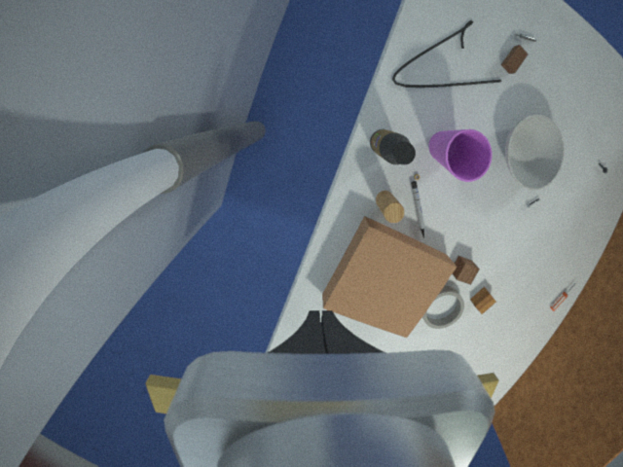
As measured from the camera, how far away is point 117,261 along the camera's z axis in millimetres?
567

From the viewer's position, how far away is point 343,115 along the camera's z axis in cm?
136.8

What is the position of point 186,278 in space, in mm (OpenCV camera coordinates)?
(-685, 249, 1687)

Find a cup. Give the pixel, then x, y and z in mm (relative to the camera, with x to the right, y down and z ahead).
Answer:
(461, 153), at (252, -134, 494)

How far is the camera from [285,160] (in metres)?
1.45

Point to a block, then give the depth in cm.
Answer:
(465, 269), 56.2 cm

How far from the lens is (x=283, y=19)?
3.967 ft

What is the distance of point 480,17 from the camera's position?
0.43 m

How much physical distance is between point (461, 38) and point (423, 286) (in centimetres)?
44.2

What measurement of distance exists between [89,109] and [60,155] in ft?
0.23

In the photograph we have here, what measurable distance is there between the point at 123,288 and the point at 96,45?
517 mm

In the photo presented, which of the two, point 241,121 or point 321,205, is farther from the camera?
point 321,205

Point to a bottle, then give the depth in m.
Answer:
(392,147), 0.394 m

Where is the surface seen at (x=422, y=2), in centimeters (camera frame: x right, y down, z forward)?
(18.7, -38.3, 42.5)

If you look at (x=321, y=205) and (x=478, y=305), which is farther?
(x=321, y=205)

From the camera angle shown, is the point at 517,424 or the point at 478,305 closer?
the point at 478,305

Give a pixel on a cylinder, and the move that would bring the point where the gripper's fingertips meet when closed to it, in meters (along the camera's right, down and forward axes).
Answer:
(389, 206), offset (0.113, -0.082, 0.319)

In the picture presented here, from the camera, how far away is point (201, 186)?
103.9 cm

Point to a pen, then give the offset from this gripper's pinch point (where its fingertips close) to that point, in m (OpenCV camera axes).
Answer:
(418, 206), offset (0.181, -0.088, 0.386)

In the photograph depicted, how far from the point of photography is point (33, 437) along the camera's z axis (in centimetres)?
31.7

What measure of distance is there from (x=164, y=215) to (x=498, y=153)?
77.2cm

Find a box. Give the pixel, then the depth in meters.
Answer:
(386,279), 0.553 meters

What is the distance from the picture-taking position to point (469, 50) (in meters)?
0.45
